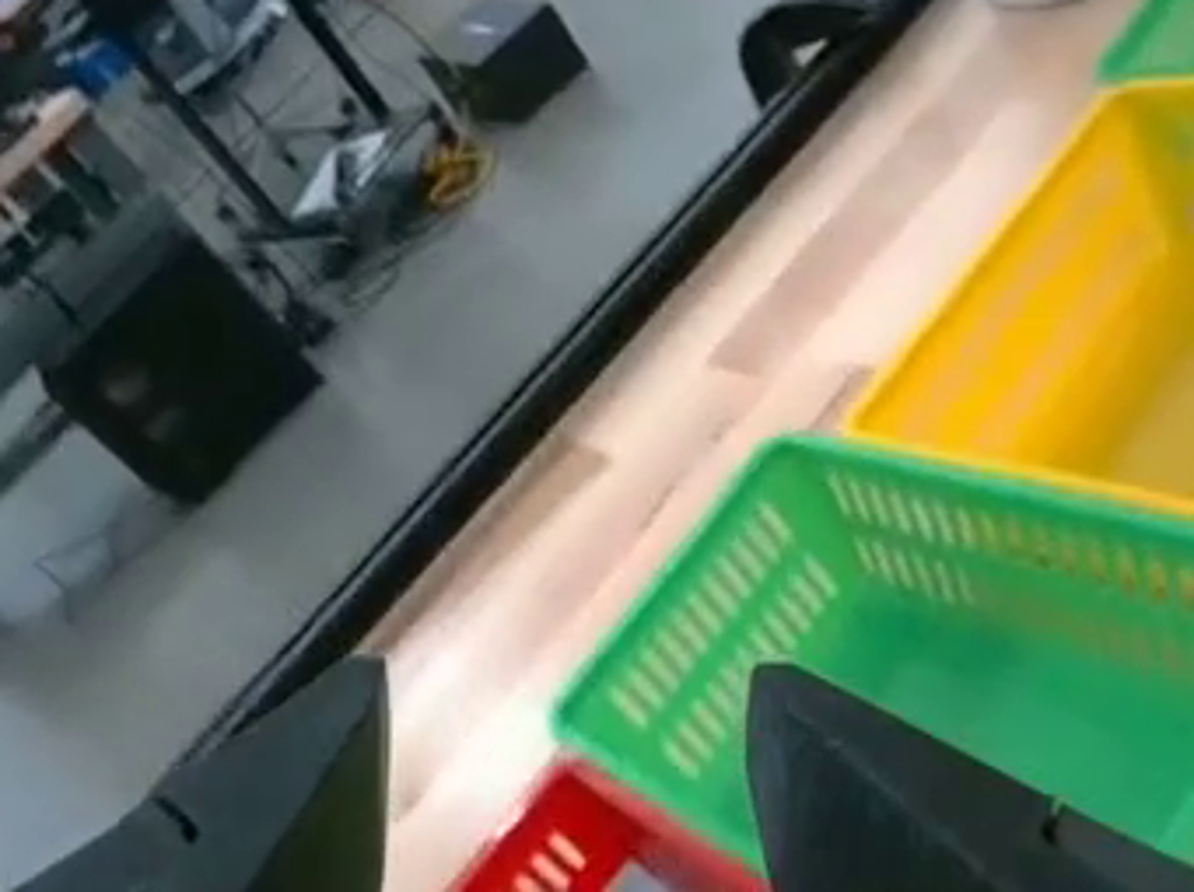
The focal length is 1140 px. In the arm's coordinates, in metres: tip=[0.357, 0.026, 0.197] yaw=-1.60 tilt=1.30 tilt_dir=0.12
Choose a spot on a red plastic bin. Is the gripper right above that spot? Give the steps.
Red plastic bin: at (582, 830)
Where the gripper would land: below the image
Error right in the image ≈ -0.063 m
Error up in the image ≈ 0.111 m
Image right, in the arm's axes = (cos(yaw), sin(yaw)) = (cos(-1.60), sin(-1.60)) = (-0.029, -1.000)
Image up, in the arm's axes = (-sin(yaw), cos(yaw)) = (1.000, -0.029)
Move = error right × image right + error up × image up = -0.063 × (-0.029, -1.000) + 0.111 × (1.000, -0.029) = (0.113, 0.060) m
New position = tip + move = (0.357, 0.026) + (0.113, 0.060) = (0.470, 0.086) m
Distance to move = √(0.113² + 0.060²) = 0.128 m
Lined up (within 0.02 m)? 0.128 ≥ 0.02, so no
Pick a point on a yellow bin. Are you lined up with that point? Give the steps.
Yellow bin: at (1181, 355)
Where the gripper would land: below the image
Error right in the image ≈ 0.135 m
Error up in the image ≈ 0.219 m
Image right, in the arm's axes = (cos(yaw), sin(yaw)) = (cos(-1.60), sin(-1.60)) = (-0.029, -1.000)
Image up, in the arm's axes = (-sin(yaw), cos(yaw)) = (1.000, -0.029)
Move = error right × image right + error up × image up = 0.135 × (-0.029, -1.000) + 0.219 × (1.000, -0.029) = (0.215, -0.141) m
New position = tip + move = (0.357, 0.026) + (0.215, -0.141) = (0.572, -0.115) m
Distance to move = √(0.215² + (-0.141)²) = 0.257 m
Lined up (within 0.02 m)? 0.257 ≥ 0.02, so no
